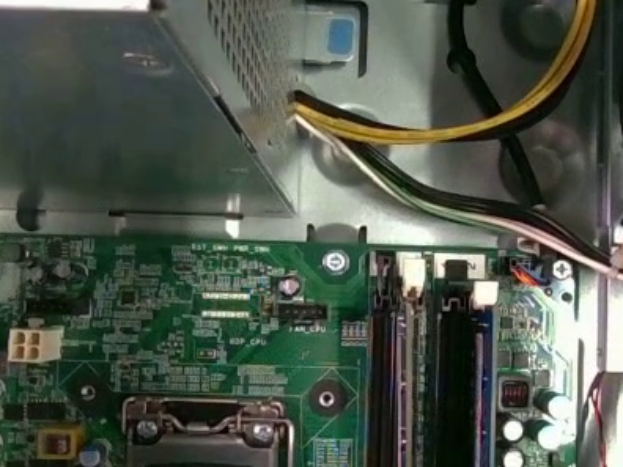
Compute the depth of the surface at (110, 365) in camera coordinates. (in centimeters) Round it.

20 cm

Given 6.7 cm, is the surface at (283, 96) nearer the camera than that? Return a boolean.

False

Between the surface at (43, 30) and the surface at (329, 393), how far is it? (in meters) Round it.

0.15 m

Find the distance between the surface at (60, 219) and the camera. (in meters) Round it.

0.21 m

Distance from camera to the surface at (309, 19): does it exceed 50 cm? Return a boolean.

False

